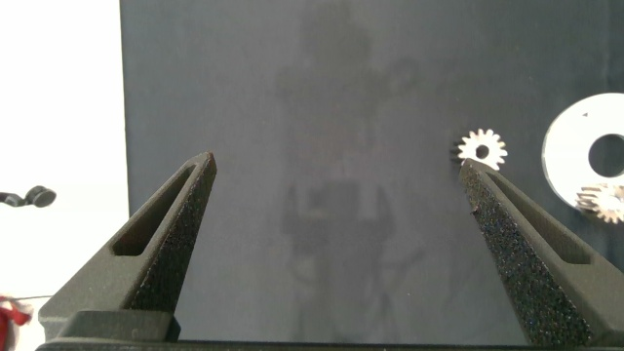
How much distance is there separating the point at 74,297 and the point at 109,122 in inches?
16.56

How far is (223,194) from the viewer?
40.4 cm

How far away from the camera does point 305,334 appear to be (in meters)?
0.40

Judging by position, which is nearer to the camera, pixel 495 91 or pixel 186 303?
pixel 495 91

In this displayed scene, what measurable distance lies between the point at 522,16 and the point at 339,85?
0.23 m

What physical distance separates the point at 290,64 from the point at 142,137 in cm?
21.4

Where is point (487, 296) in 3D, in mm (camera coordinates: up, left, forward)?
(-147, -211, 378)

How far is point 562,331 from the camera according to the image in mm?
73

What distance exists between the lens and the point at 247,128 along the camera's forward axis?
1.311 feet

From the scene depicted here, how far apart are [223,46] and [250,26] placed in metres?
0.04

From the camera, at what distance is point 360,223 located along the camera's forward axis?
390 mm

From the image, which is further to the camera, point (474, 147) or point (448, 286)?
point (448, 286)

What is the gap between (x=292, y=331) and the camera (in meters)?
0.40

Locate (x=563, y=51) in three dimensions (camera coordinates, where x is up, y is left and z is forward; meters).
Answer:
(0.145, -0.293, 0.365)

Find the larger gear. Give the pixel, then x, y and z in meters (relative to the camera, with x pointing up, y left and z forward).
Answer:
(482, 147), at (0.031, -0.194, 0.359)

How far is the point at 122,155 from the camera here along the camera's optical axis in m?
0.41

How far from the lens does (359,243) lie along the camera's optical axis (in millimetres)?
391
